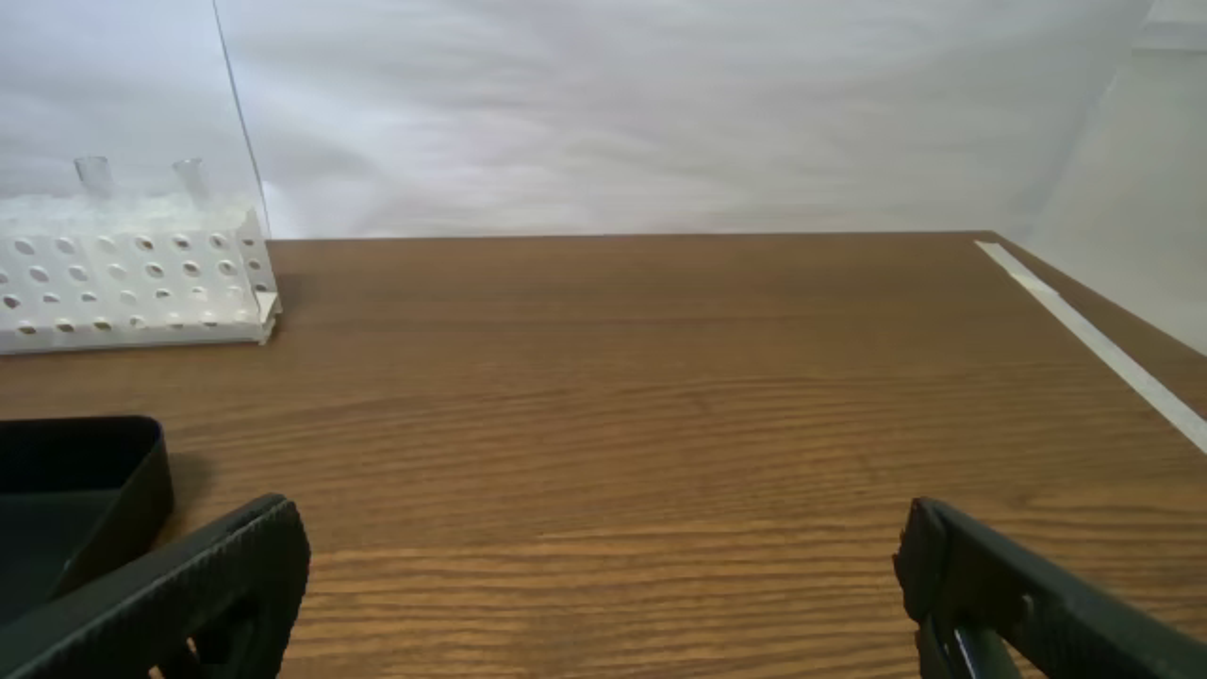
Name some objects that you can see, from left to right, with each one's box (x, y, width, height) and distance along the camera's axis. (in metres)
black plastic tray: [0, 417, 174, 209], 0.314 m
white perforated rack: [0, 198, 281, 155], 0.393 m

